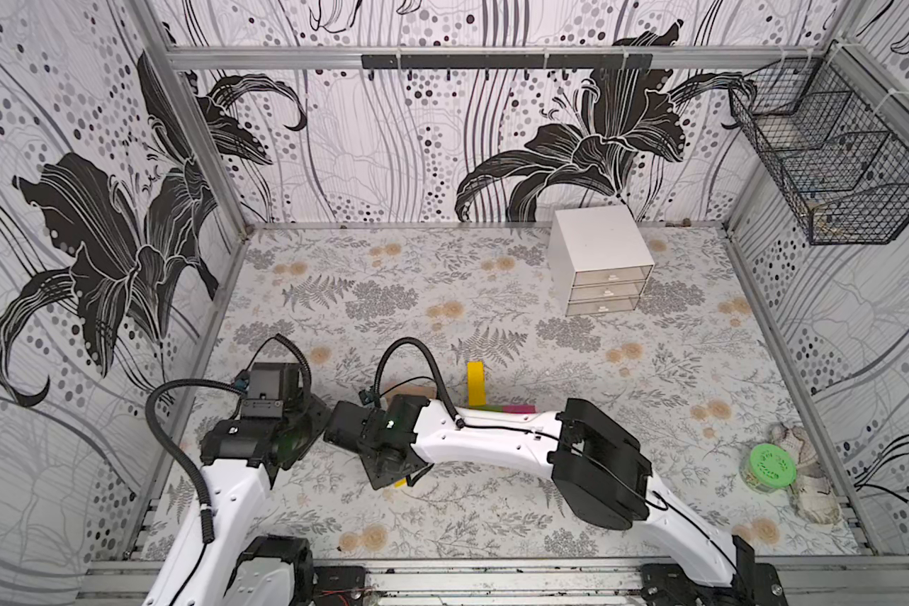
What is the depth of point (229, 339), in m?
1.04
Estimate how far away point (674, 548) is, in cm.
60.8
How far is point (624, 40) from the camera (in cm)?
93.9
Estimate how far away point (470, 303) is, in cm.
109.5
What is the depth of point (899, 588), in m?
0.76
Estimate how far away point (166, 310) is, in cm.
98.4
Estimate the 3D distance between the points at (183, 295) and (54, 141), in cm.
39.6
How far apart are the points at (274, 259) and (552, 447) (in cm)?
85.9
